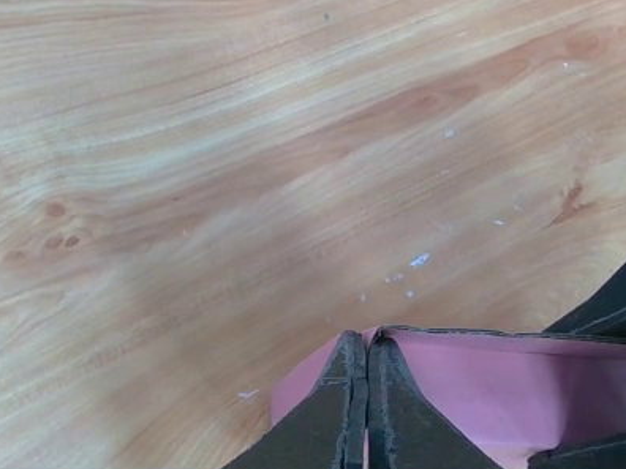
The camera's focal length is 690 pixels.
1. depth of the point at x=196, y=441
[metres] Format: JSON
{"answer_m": 0.218}
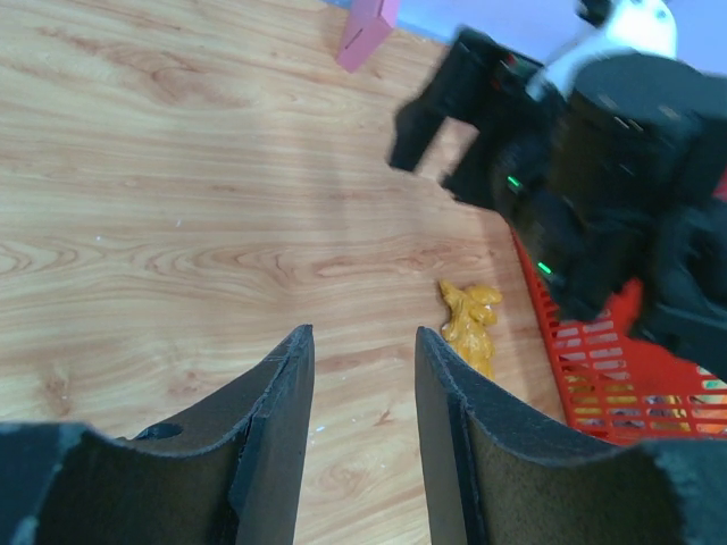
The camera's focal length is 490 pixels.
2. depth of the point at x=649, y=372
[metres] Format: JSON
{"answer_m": 0.558}
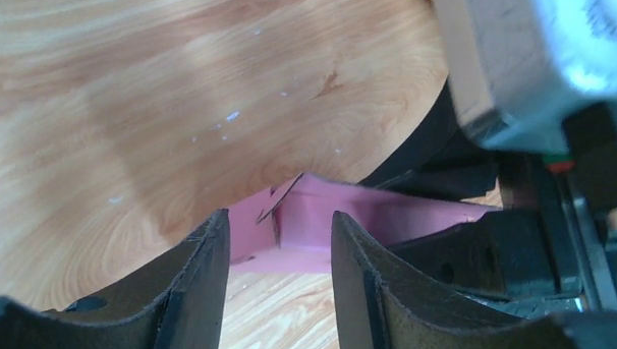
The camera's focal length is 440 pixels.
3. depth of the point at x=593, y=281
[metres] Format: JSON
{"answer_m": 0.114}
